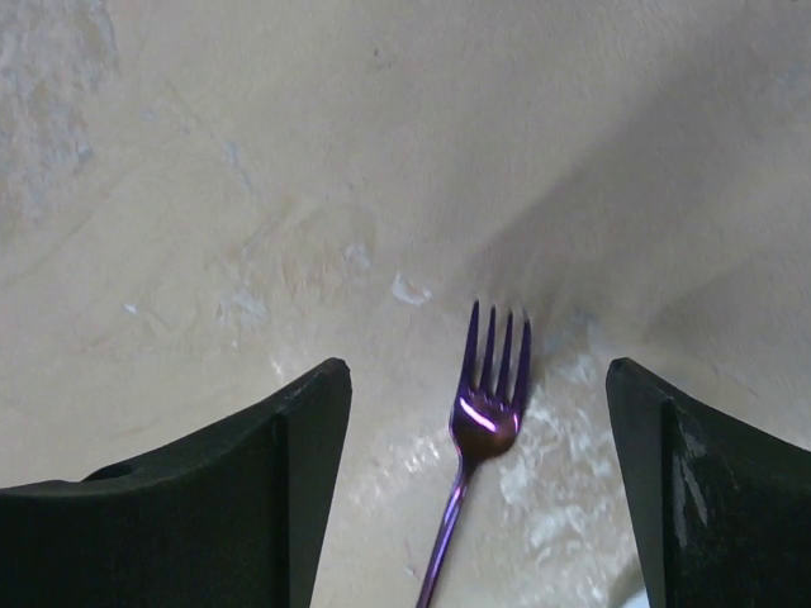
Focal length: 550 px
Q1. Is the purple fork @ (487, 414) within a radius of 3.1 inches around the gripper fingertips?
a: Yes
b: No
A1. a

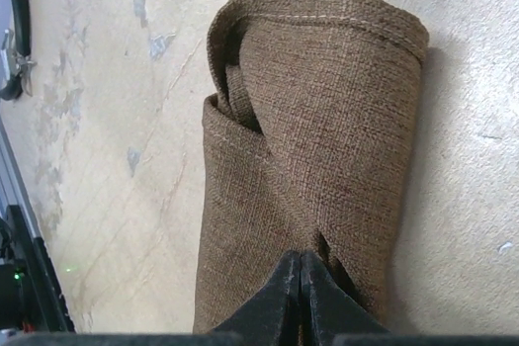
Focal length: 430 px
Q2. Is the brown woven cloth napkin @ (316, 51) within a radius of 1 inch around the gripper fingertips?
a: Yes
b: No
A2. b

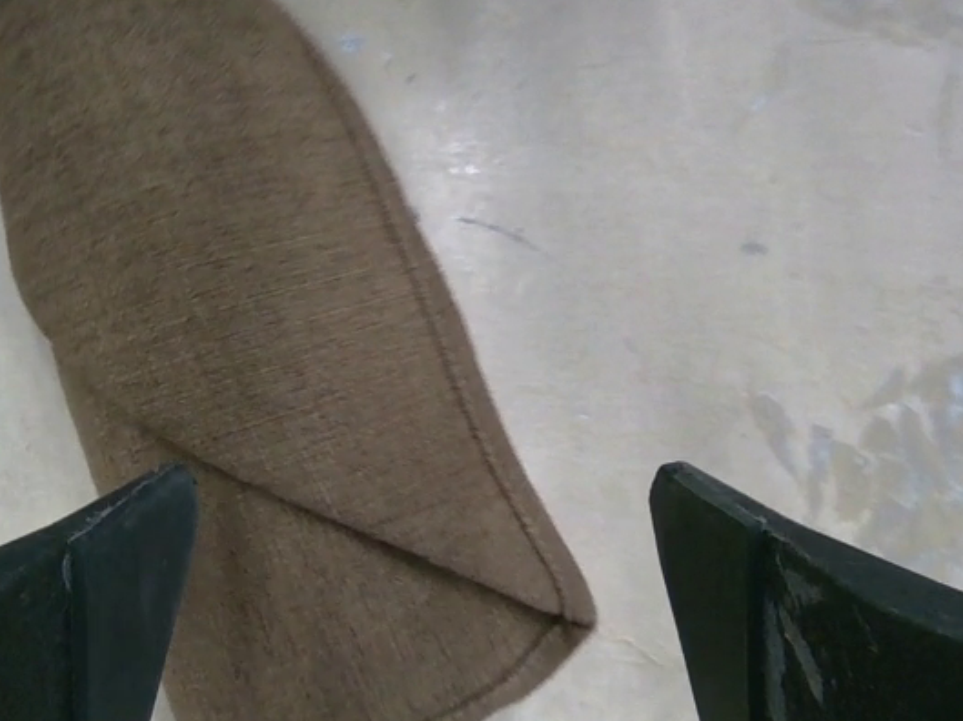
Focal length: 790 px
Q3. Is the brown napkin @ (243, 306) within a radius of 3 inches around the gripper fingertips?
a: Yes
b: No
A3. a

